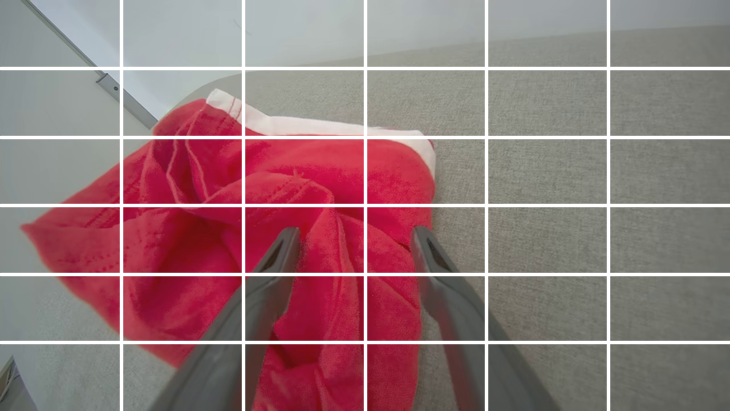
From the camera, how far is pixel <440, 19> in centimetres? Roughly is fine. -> 36 centimetres, roughly.
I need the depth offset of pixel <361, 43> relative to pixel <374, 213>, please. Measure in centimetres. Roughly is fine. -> About 30 centimetres further away.
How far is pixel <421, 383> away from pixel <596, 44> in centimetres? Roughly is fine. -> About 25 centimetres, straight-line.
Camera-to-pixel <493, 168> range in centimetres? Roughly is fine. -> That's 15 centimetres.
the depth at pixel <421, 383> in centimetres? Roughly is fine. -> Pixel <421, 383> sits about 11 centimetres away.
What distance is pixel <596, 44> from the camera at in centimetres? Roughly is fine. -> About 19 centimetres from the camera.
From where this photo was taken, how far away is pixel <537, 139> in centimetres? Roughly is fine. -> The camera is 15 centimetres from pixel <537, 139>.
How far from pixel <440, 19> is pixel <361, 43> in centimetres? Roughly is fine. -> Just about 12 centimetres.
